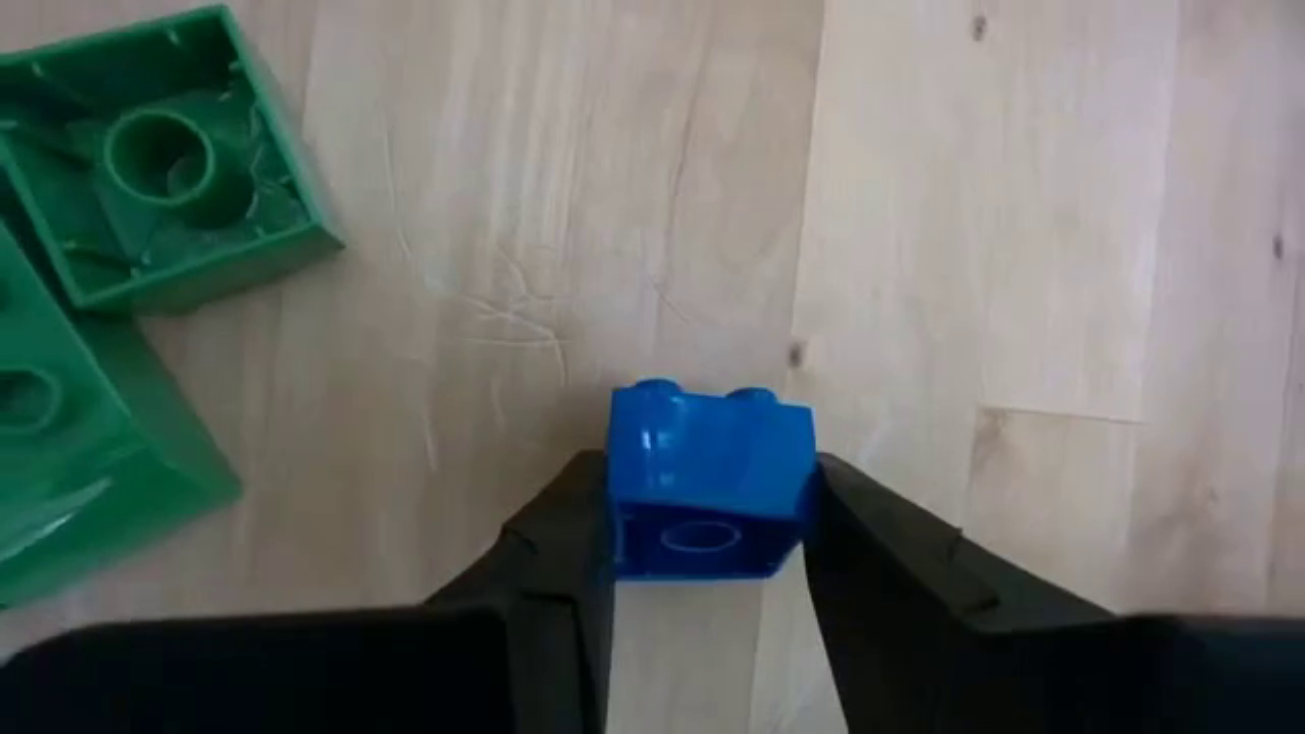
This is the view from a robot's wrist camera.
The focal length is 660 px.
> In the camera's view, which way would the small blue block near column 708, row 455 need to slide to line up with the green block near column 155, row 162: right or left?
left
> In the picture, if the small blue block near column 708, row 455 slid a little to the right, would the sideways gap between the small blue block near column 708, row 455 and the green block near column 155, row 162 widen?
yes
